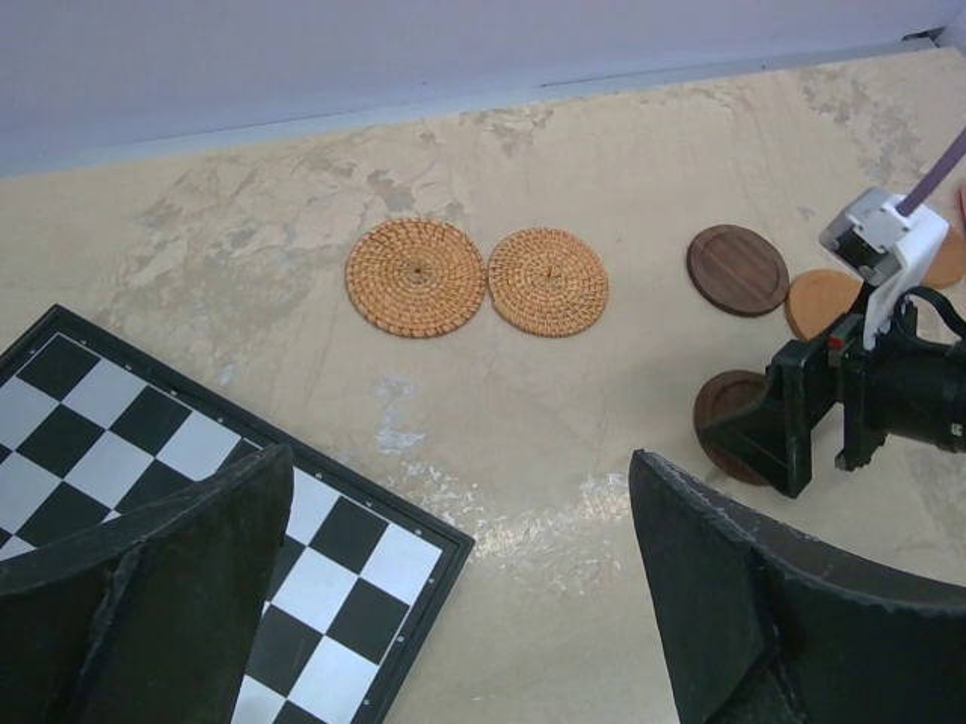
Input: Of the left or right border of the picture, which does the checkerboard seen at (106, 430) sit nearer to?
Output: left
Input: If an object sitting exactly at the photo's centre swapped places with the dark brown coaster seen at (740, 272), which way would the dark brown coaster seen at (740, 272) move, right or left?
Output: left
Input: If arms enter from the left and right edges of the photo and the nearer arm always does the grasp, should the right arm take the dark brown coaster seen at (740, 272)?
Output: yes
